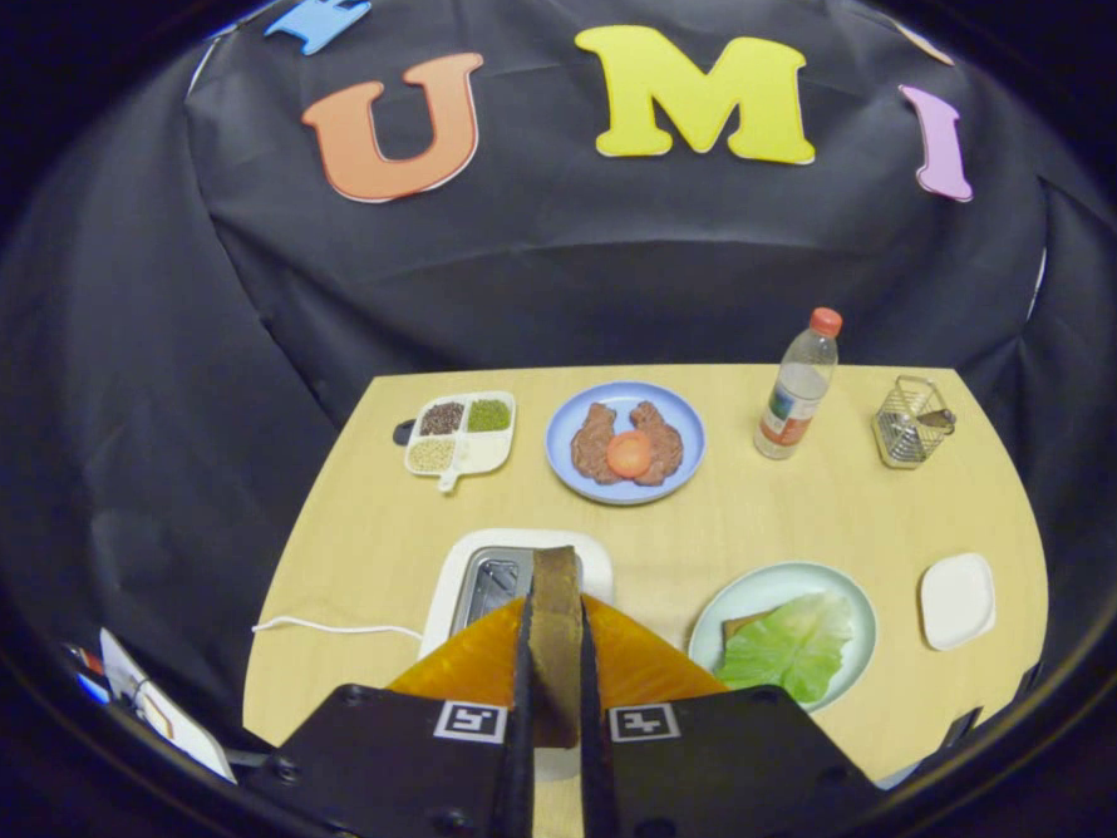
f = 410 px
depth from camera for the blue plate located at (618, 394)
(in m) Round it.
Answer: roughly 0.58 metres
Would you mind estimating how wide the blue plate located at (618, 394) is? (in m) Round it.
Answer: roughly 0.21 metres
